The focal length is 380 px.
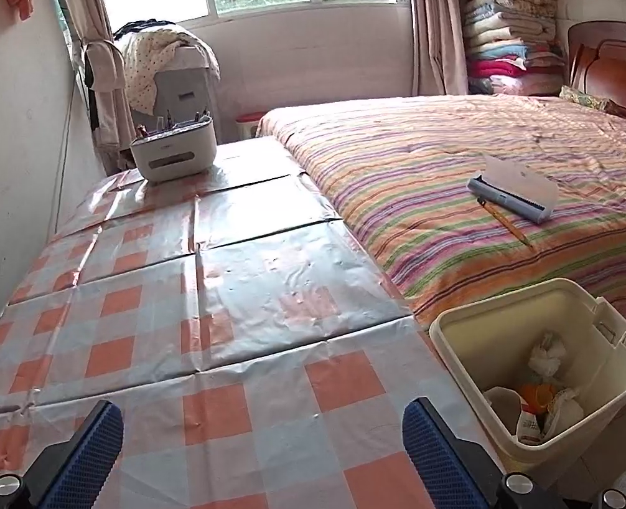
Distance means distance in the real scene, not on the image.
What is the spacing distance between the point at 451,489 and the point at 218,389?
276 mm

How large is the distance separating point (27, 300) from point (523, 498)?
66.4 cm

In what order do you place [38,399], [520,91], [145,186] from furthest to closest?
1. [520,91]
2. [145,186]
3. [38,399]

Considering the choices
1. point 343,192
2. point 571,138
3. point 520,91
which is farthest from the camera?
point 520,91

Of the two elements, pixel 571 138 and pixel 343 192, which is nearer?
pixel 343 192

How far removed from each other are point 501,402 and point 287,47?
109.70 inches

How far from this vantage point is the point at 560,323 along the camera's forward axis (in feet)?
1.30

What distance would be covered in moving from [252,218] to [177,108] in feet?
5.71

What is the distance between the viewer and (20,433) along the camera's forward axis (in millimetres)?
267

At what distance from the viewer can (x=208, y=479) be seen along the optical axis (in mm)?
237

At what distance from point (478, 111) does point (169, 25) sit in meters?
1.79

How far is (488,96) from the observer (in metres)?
1.71

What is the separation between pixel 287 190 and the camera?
71.4 centimetres

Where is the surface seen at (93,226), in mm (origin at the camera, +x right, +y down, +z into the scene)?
(-453, -71, 708)

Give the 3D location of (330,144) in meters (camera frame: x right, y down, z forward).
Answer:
(0.052, -0.291, 0.988)

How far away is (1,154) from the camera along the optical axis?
0.76 m

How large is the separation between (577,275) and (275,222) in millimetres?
480

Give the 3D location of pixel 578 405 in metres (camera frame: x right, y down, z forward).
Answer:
(0.309, 0.154, 0.333)

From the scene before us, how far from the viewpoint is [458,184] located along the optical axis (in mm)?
644

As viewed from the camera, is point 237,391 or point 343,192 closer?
point 237,391

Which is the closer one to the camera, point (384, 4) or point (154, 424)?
point (154, 424)

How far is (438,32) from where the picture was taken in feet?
8.08

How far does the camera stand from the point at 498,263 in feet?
1.48
